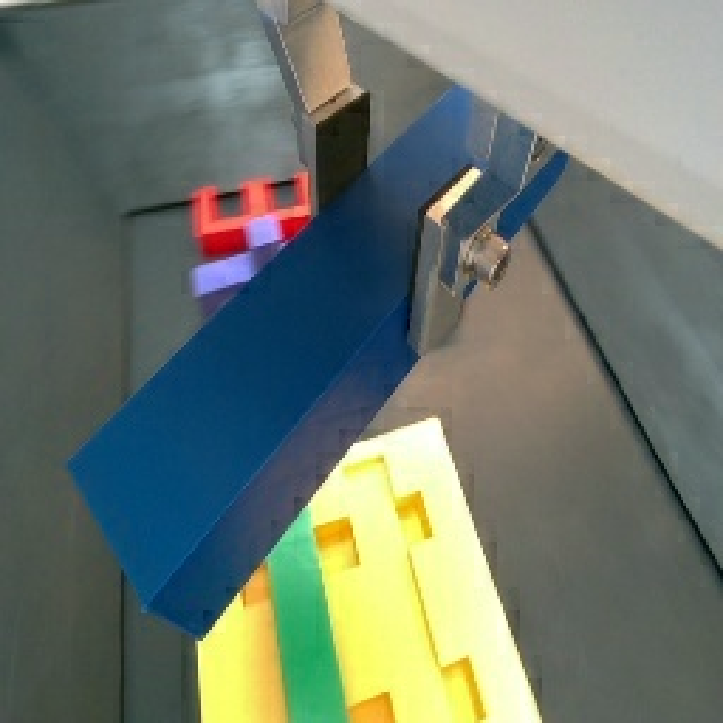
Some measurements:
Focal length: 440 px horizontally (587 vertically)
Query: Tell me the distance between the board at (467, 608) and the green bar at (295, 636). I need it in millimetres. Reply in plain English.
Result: The 3D distance between the board at (467, 608) and the green bar at (295, 636) comes to 134 millimetres.
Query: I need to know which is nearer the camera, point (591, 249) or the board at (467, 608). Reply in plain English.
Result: Between point (591, 249) and the board at (467, 608), the one more in the foreground is the board at (467, 608).
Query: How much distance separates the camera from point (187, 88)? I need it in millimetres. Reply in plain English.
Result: Point (187, 88) sits 581 millimetres from the camera.
